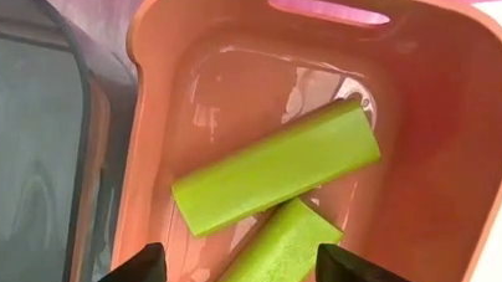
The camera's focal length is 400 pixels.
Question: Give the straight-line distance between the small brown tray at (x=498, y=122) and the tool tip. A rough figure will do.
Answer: 8 cm.

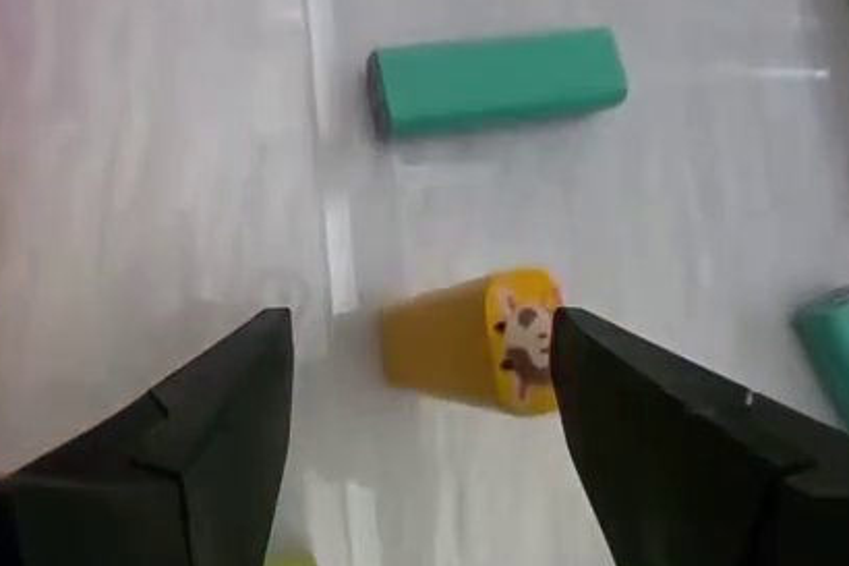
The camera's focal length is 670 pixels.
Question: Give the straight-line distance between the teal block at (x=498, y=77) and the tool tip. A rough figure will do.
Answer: 11 cm.

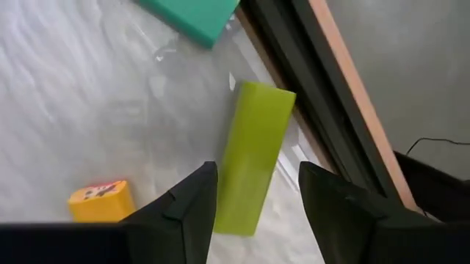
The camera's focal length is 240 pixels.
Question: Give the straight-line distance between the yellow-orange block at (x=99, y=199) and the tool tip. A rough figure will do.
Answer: 7 cm.

